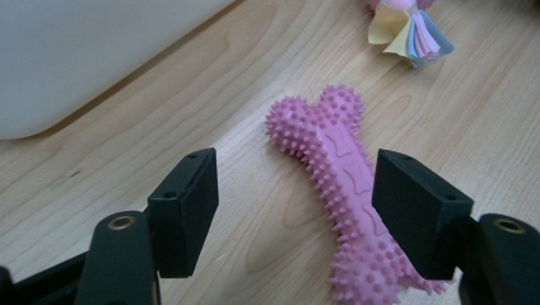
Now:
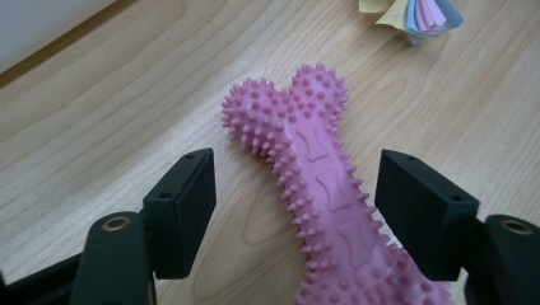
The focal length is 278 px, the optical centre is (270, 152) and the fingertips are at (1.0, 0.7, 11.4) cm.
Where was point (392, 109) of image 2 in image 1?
[401, 120]
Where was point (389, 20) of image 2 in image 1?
[393, 49]
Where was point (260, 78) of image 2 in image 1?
[295, 95]
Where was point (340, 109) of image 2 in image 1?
[359, 118]
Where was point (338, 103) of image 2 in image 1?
[357, 113]
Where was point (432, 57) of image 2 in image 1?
[431, 78]
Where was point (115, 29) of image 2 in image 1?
[174, 63]
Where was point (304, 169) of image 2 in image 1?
[334, 162]
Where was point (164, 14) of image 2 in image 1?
[212, 50]
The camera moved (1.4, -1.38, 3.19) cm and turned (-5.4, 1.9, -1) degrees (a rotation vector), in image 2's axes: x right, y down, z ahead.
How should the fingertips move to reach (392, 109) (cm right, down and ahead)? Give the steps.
In image 1: (401, 120)
Lens distortion: small
Without the rotation = (401, 120) rotated by (5.4, -1.9, 1) degrees = (393, 96)
Disparity in y = 96 - 109 = -13 px
Pixels from centre = 96 - 152 = -56 px
Depth = (focal length * move down - pixels from centre * move ahead) / disparity = (278 * (-1.38) - (-56) * 3.19) / (-13) = (-383.64 - (-178.64)) / (-13) = -205 / (-13) = 15.8 cm
Right of the camera = (x - centre x) * depth / focal length = (392 - 270) * 15.8 / 278 = 6.9 cm
Down from the camera = (y - centre y) * depth / focal length = (109 - 152) * 15.8 / 278 = -2.4 cm
Offset = (right, down, depth) - fingertips = (6.9, -2.4, 15.8) - (1.0, 0.7, 11.4) = (5.9, -3.1, 4.4) cm
Between the fingers? no
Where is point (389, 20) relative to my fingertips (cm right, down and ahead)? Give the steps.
In image 1: (393, 49)
Lens distortion: small
Without the rotation = (393, 49) rotated by (5.4, -1.9, 1) degrees = (389, 22)
Disparity in y = 22 - 20 = 2 px, too small to triangulate
Depth by eye ~ 14.4 cm
Right of the camera = (x - centre x) * depth / focal length = (389 - 270) * 14.4 / 278 = 6.2 cm
Down from the camera = (y - centre y) * depth / focal length = (20 - 152) * 14.4 / 278 = -6.8 cm
Offset = (right, down, depth) - fingertips = (6.2, -6.8, 14.4) - (1.0, 0.7, 11.4) = (5.2, -7.5, 3.0) cm
Between the fingers? no
